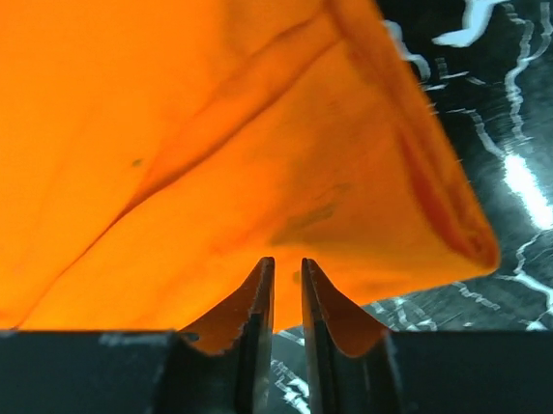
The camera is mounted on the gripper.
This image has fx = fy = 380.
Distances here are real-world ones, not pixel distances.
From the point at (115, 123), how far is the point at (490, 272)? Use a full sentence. The point at (115, 123) and the point at (490, 272) are 16.9 centimeters apart.
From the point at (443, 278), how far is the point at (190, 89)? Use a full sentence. The point at (443, 278) and the point at (190, 89) are 12.1 centimeters apart.
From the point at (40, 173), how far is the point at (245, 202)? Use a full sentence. The point at (40, 173) and the point at (245, 202) are 12.6 centimeters apart.
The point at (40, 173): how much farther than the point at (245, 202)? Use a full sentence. Measured from the camera, the point at (40, 173) sits behind the point at (245, 202) by 4.9 centimeters.
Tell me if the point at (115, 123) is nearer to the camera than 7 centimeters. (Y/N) N
